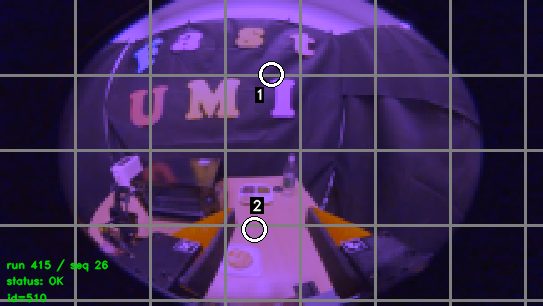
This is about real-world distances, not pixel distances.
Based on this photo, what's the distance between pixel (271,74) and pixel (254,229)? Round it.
101 cm or so.

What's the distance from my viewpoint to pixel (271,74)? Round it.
Pixel (271,74) sits about 85 cm away.

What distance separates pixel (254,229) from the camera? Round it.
44 cm or so.

